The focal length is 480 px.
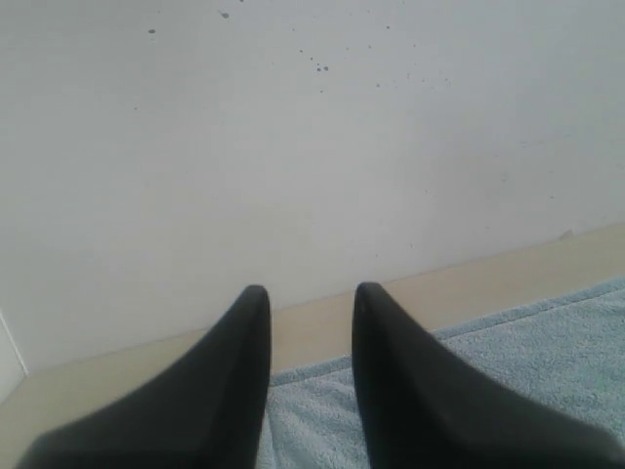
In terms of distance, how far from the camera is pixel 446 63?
618 mm

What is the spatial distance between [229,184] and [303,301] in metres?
0.200

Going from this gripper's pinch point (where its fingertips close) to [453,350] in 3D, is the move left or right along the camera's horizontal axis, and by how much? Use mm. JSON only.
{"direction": "right", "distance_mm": 146}

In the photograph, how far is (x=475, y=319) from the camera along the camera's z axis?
543 mm

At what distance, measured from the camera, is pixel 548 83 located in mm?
628

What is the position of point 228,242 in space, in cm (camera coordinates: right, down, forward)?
(-11.7, 4.3, 67.9)

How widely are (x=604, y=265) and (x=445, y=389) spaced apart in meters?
0.618

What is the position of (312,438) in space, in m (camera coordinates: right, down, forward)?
(0.001, 0.199, 0.427)

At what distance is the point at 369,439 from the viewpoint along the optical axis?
101 mm

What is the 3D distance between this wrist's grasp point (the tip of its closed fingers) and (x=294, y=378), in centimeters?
42.2

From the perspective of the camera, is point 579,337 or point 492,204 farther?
point 492,204

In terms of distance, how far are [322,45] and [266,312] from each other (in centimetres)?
55.3

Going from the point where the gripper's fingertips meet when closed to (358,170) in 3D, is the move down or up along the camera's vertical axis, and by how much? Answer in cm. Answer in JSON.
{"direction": "up", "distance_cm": 8.9}

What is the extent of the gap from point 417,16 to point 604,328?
1.340 feet

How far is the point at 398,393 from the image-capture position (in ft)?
0.245

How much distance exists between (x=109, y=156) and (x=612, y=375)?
0.604 meters

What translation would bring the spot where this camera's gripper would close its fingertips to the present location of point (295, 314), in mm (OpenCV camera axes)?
(-23, 109, 547)

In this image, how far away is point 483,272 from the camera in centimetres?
64.6

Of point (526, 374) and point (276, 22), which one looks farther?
point (276, 22)

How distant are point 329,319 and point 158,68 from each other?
0.386 m

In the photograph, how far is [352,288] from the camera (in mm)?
704

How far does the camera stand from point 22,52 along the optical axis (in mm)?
592

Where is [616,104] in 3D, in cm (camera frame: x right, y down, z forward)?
(40.2, -14.3, 63.8)

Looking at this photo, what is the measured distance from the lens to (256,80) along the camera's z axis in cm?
61.6
